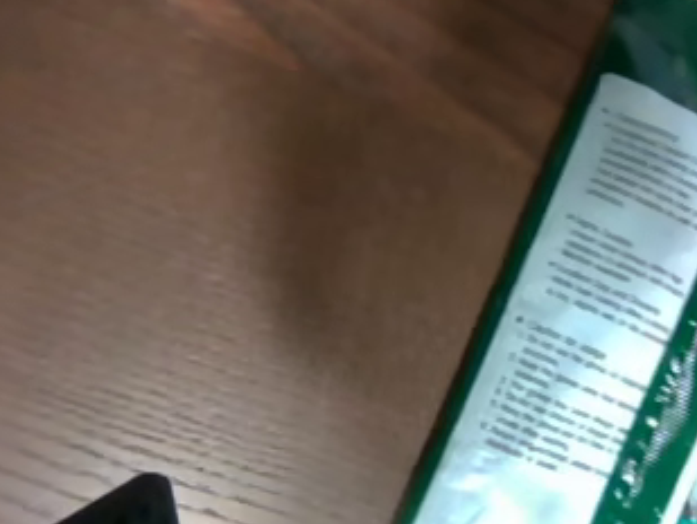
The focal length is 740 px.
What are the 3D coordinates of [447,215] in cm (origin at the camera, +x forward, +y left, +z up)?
(21.9, -3.0, 1.4)

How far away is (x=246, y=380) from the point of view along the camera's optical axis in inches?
8.46

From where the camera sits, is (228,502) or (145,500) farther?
(228,502)

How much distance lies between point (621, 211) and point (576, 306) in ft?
0.106

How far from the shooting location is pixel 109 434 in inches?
8.38

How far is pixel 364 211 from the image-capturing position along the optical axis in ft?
0.716

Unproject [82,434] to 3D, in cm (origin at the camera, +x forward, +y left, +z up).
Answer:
(21.3, 7.1, -4.7)

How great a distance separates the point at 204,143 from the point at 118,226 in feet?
0.108

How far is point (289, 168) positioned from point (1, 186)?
0.253 ft

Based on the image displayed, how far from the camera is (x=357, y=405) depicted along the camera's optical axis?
0.216 metres

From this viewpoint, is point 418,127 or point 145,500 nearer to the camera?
point 145,500

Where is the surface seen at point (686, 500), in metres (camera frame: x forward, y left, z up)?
(0.207, -0.101, -0.072)

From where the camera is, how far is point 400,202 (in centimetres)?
21.9

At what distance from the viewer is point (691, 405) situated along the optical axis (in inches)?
8.19

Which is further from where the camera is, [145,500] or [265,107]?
[265,107]

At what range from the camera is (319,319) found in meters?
0.216

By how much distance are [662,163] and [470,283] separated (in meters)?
0.070

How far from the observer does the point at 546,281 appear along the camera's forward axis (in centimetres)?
21.1

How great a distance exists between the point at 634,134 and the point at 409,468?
122 millimetres

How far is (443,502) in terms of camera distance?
20.7cm

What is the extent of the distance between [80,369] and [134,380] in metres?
0.014
